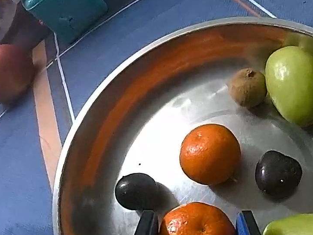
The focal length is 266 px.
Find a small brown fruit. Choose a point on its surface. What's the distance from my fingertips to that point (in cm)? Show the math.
Where the fingertips would meet: pixel (196, 223), depth: about 12.9 cm
Small brown fruit: pixel (247, 86), depth: about 16.5 cm
Forward = object depth - fingertip depth = 16.5 - 12.9 = 3.6 cm
Right of the fingertips: about 3.3 cm
Down from the fingertips: about -7.7 cm
Straight-line distance = sqrt(forward^2 + right^2 + down^2) = sqrt(3.6^2 + 3.3^2 + (-7.7)^2) = 9.1 cm
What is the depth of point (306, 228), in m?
0.12
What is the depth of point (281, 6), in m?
0.21
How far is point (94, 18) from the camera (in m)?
0.29
